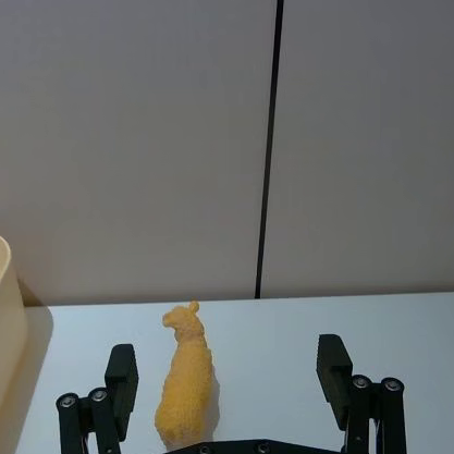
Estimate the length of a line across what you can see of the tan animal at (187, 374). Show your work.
Physical span: about 2.6 cm
Opposite edges: (168, 373), (211, 377)
Span in the image = sqrt((211 - 168)^2 + (377 - 373)^2) = 43 px
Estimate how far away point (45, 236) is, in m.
0.349
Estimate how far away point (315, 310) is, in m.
0.378
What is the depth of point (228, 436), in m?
0.288
